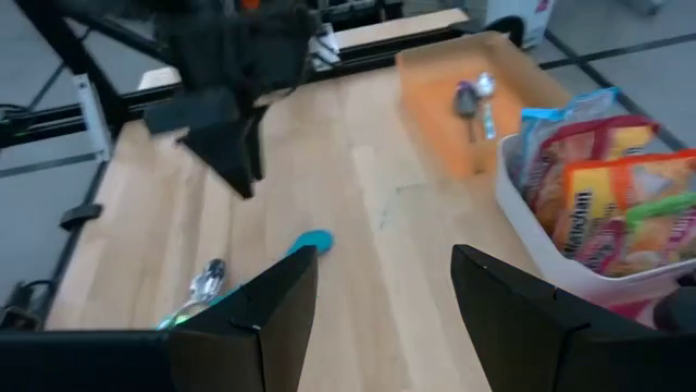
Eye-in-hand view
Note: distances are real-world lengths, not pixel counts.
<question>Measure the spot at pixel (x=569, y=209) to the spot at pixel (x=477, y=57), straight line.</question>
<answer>404 mm</answer>
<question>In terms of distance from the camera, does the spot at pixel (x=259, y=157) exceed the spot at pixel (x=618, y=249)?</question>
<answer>yes</answer>
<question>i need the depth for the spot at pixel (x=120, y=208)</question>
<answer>540 mm</answer>
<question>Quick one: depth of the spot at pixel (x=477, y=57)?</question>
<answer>639 mm</answer>
